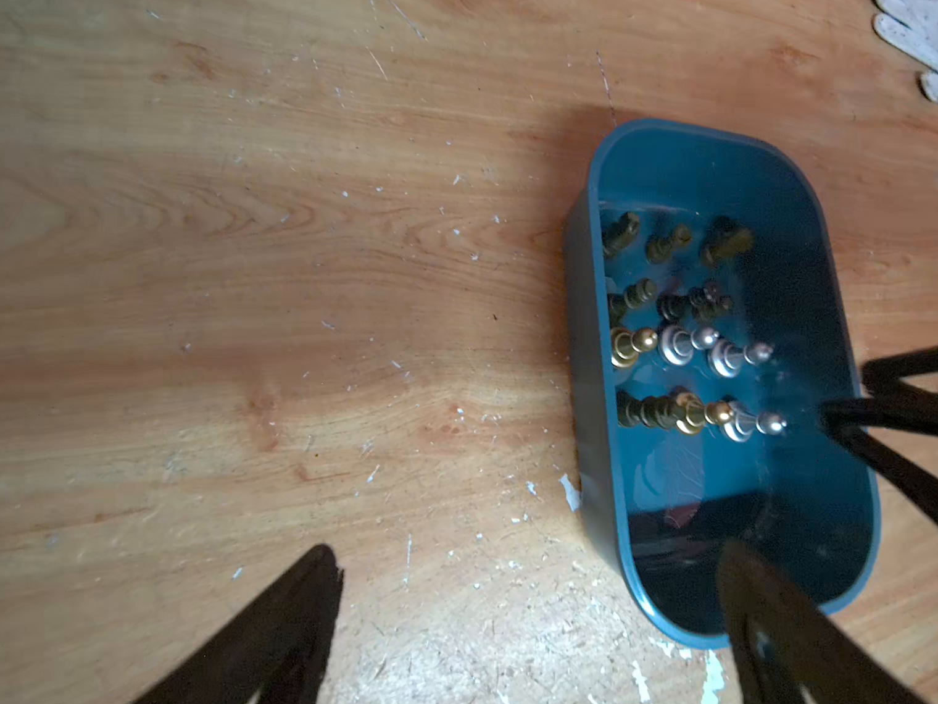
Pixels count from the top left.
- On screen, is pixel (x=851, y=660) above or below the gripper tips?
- below
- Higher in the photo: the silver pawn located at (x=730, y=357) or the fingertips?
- the silver pawn located at (x=730, y=357)
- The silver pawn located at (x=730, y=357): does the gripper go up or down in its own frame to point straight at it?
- down
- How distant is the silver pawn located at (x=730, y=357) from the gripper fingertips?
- 22.9 cm
